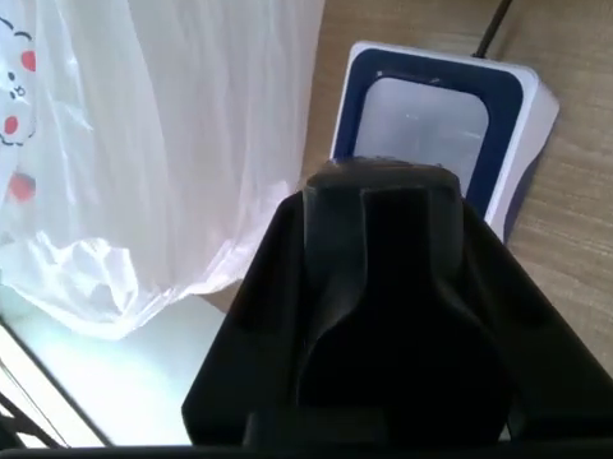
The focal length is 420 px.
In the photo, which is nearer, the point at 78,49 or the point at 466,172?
the point at 78,49

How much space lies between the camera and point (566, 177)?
0.692 feet

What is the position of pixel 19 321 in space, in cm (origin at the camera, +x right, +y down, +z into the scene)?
(-161.5, 52.4, 247.2)

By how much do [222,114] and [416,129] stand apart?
0.092 meters

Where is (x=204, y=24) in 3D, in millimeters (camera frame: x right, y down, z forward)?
(-45, -91, 188)

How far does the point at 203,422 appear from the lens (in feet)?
0.213

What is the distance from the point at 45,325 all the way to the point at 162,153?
2.547 meters

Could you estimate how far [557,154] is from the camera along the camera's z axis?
0.700ft

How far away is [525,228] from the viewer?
0.730 feet

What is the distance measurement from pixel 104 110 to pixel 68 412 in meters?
2.421

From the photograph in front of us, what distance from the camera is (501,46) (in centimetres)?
22.9

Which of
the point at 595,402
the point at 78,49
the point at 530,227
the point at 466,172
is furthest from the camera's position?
the point at 530,227

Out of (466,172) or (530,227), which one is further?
(530,227)

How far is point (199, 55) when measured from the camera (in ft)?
0.617

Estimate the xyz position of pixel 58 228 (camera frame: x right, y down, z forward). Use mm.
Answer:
(-92, 0, 161)

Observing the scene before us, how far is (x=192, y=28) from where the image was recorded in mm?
185

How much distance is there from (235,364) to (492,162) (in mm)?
148

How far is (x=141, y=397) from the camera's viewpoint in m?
1.815

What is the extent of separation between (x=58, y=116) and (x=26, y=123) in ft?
0.478

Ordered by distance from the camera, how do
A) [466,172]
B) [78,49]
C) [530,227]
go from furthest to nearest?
[530,227] → [466,172] → [78,49]

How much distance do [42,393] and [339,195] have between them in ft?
8.546

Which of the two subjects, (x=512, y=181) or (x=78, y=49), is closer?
(x=78, y=49)

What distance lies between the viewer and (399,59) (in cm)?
19.6
